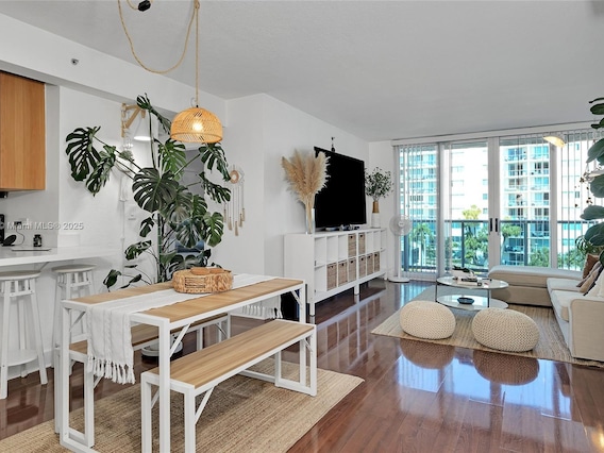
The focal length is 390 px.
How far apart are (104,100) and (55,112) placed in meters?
0.45

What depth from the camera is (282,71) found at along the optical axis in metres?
3.79

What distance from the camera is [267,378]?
2.78 metres

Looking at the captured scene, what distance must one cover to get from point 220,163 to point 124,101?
1.05 metres

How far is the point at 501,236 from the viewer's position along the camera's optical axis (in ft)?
21.8

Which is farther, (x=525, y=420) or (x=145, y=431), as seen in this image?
(x=525, y=420)

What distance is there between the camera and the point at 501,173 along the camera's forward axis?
6606mm

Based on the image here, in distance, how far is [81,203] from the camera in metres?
3.33

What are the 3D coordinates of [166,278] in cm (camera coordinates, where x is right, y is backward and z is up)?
(-119, -336, -45)

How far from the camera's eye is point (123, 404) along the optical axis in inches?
94.9

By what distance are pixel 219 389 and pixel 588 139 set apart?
6442 millimetres

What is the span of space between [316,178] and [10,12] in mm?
3247

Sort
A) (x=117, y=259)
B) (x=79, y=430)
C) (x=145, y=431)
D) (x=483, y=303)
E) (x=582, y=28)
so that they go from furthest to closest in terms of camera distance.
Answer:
1. (x=483, y=303)
2. (x=117, y=259)
3. (x=582, y=28)
4. (x=79, y=430)
5. (x=145, y=431)

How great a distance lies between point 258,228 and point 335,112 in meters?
2.01

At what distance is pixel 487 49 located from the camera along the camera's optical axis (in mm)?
3396

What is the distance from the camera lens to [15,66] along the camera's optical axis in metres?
2.72

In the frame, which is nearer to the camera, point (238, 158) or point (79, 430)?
point (79, 430)

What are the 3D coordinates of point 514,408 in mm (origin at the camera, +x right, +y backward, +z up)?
(1292, -2433, -1113)

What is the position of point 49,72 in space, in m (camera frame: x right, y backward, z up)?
(-1.93, -2.90, 1.17)

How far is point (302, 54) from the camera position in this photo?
3.41m

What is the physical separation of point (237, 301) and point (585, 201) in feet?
20.0

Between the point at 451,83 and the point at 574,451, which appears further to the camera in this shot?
the point at 451,83

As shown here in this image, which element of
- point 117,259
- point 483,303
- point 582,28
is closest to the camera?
point 582,28
